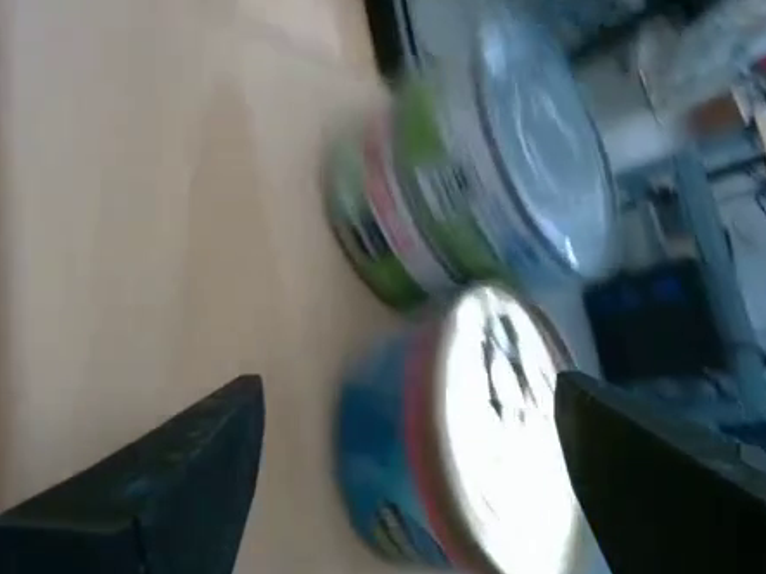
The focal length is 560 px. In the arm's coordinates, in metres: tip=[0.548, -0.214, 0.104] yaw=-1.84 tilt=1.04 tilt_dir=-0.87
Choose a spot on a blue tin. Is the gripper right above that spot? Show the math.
Blue tin: at (462, 434)
Going straight down, the gripper lands at: (242, 445)
Error right in the image ≈ 0.027 m
Error up in the image ≈ -0.001 m
Image right, in the arm's axes = (cos(yaw), sin(yaw)) = (cos(-1.84), sin(-1.84)) = (-0.266, -0.964)
Image up, in the arm's axes = (-sin(yaw), cos(yaw)) = (0.964, -0.266)
Move = error right * image right + error up * image up = 0.027 * (-0.266, -0.964) + (-0.001) * (0.964, -0.266) = (-0.008, -0.026) m
Goal = tip + move = (0.548, -0.214) + (-0.008, -0.026) = (0.540, -0.240) m
Length of the move = sqrt((-0.008)^2 + (-0.026)^2) = 0.027 m
Lined up (within 0.02 m)? 0.027 >= 0.02, so no
